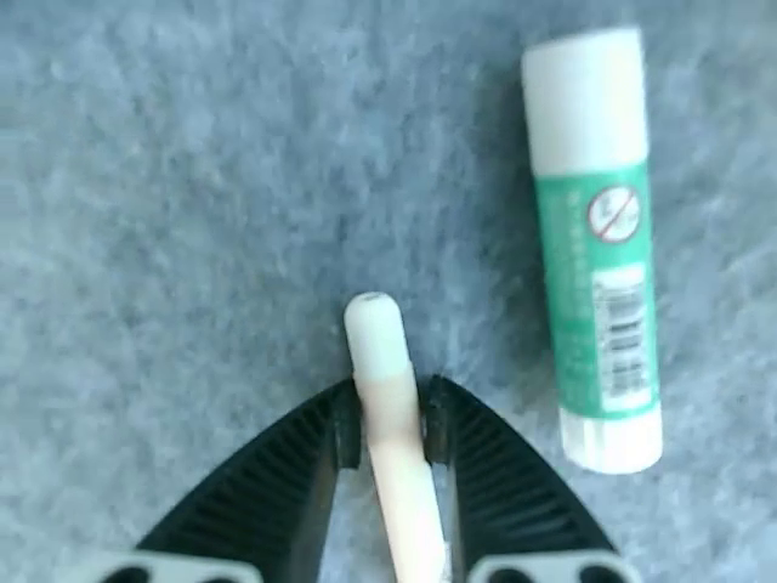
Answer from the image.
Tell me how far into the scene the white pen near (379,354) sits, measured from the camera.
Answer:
4.2 inches.
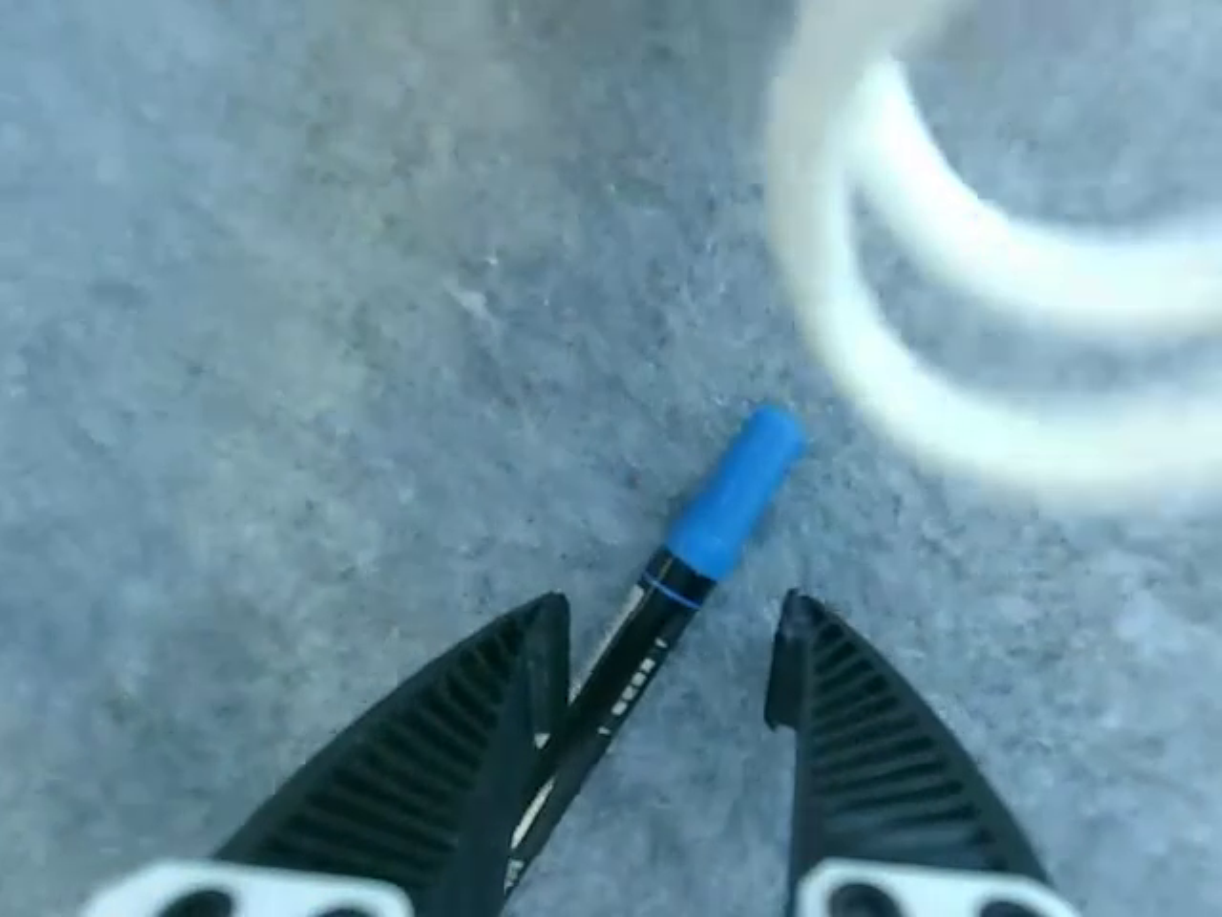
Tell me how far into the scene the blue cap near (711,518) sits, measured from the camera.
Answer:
4.9 inches.
